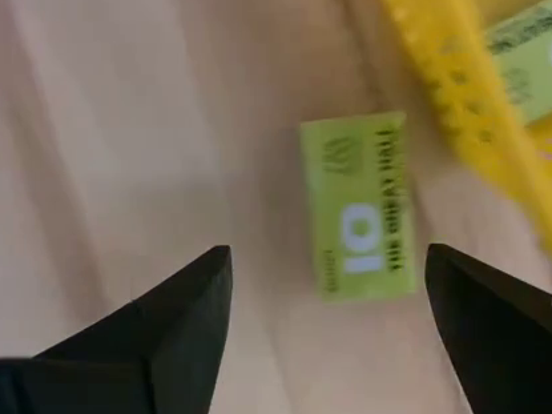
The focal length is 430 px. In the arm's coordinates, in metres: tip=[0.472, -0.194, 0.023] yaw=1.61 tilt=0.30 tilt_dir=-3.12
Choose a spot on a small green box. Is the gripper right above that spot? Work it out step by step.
Small green box: at (361, 225)
Spot straight below the gripper: (335, 256)
Error right in the picture ≈ 0.007 m
Error up in the picture ≈ 0.009 m
Picture right, in the arm's axes = (cos(yaw), sin(yaw)) = (cos(1.61), sin(1.61)) = (-0.039, 0.999)
Picture up, in the arm's axes = (-sin(yaw), cos(yaw)) = (-0.999, -0.039)
Move = error right × picture right + error up × picture up = 0.007 × (-0.039, 0.999) + 0.009 × (-0.999, -0.039) = (-0.009, 0.007) m
Goal = tip + move = (0.472, -0.194) + (-0.009, 0.007) = (0.463, -0.187) m
Length of the move = √((-0.009)² + 0.007²) = 0.011 m
Lined up (within 0.02 m)? 0.011 < 0.02, so yes
